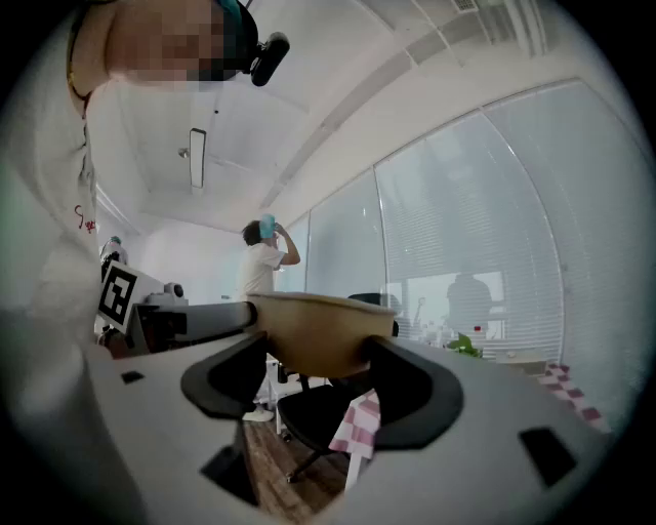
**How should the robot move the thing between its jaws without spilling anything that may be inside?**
Keep a steady, gentle grip on both sides and move it slowly while holding it level.

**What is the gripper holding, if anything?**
A tan bowl-like container

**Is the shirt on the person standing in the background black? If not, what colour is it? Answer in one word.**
White

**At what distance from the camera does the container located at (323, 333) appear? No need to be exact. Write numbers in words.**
Eight centimetres

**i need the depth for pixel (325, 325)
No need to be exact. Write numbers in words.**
Eight centimetres

